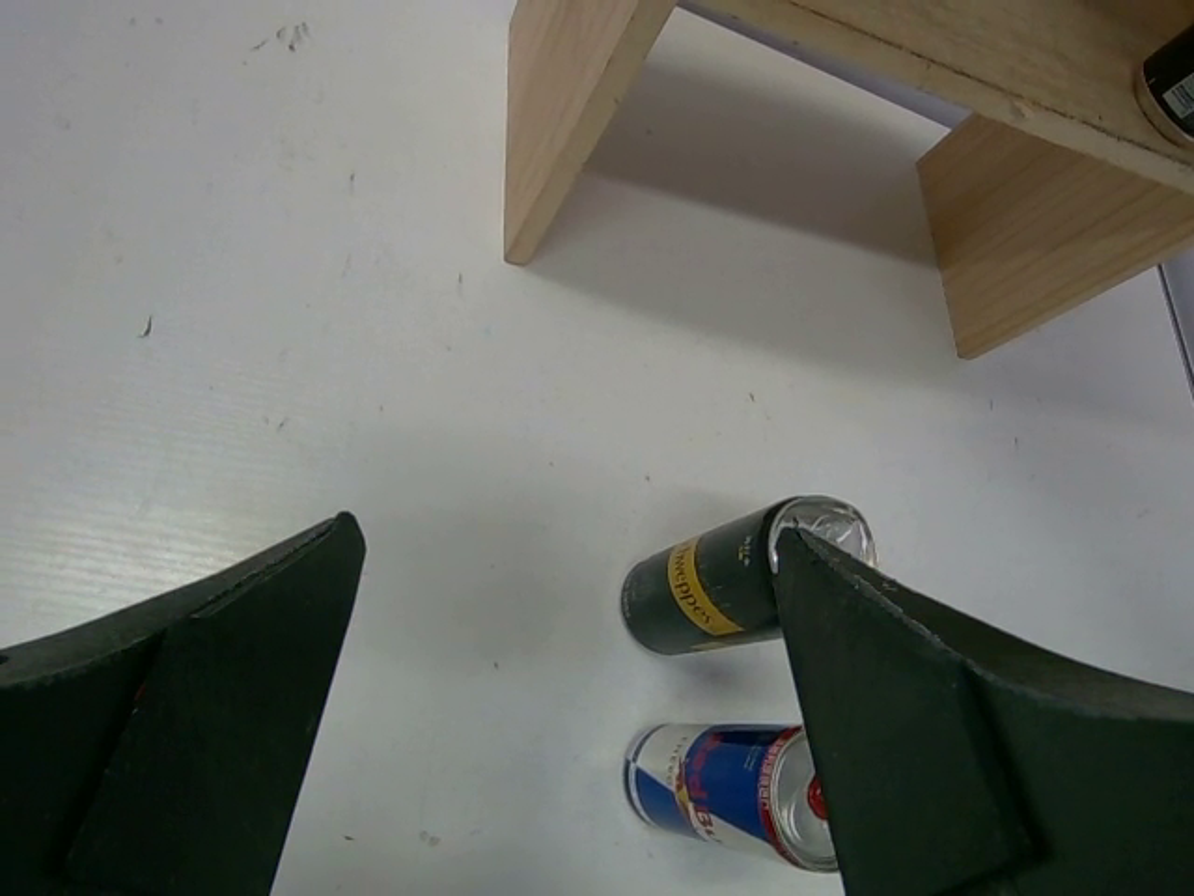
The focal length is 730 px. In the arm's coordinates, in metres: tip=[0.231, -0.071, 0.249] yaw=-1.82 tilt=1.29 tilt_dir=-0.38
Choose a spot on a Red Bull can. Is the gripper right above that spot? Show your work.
Red Bull can: at (732, 784)
Spot straight below the gripper: (384, 656)
Offset right in the image ~ 0.126 m
Offset up in the image ~ -0.053 m
Image right, in the arm's axes = (cos(yaw), sin(yaw)) = (cos(-1.82), sin(-1.82)) = (-0.247, -0.969)
Image up, in the arm's axes = (-sin(yaw), cos(yaw)) = (0.969, -0.247)
Move = offset right * image right + offset up * image up = 0.126 * (-0.247, -0.969) + (-0.053) * (0.969, -0.247) = (-0.082, -0.109) m
Target = tip + move = (0.231, -0.071) + (-0.082, -0.109) = (0.149, -0.180) m
Length of the move = sqrt((-0.082)**2 + (-0.109)**2) = 0.136 m
Lined up (within 0.02 m)? 0.136 >= 0.02, so no
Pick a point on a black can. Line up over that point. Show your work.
Black can: at (702, 596)
Spot straight below the gripper: (384, 656)
Offset right in the image ~ 0.123 m
Offset up in the image ~ 0.024 m
Image right, in the arm's axes = (cos(yaw), sin(yaw)) = (cos(-1.82), sin(-1.82)) = (-0.247, -0.969)
Image up, in the arm's axes = (-sin(yaw), cos(yaw)) = (0.969, -0.247)
Move = offset right * image right + offset up * image up = 0.123 * (-0.247, -0.969) + 0.024 * (0.969, -0.247) = (-0.007, -0.125) m
Target = tip + move = (0.231, -0.071) + (-0.007, -0.125) = (0.224, -0.196) m
Length of the move = sqrt((-0.007)**2 + (-0.125)**2) = 0.125 m
Lined up before the move (within 0.02 m)? 0.125 >= 0.02, so no
